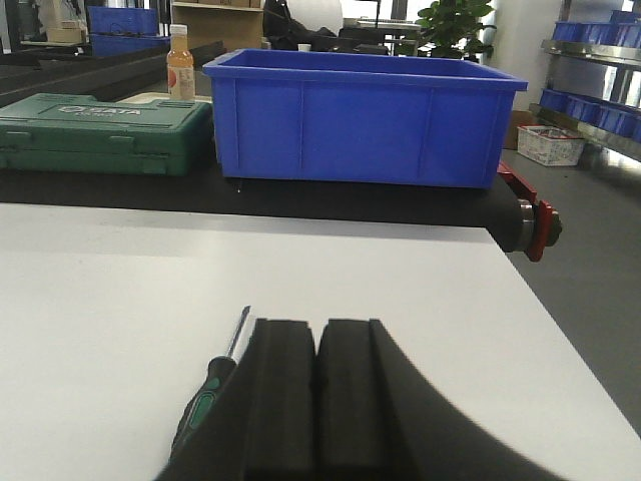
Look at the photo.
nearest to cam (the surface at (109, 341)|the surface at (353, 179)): the surface at (109, 341)
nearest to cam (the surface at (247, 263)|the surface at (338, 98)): the surface at (247, 263)
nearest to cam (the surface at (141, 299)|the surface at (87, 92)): the surface at (141, 299)
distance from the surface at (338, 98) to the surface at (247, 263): 0.29 m
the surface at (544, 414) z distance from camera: 0.41 m
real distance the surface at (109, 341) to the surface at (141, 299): 0.07 m
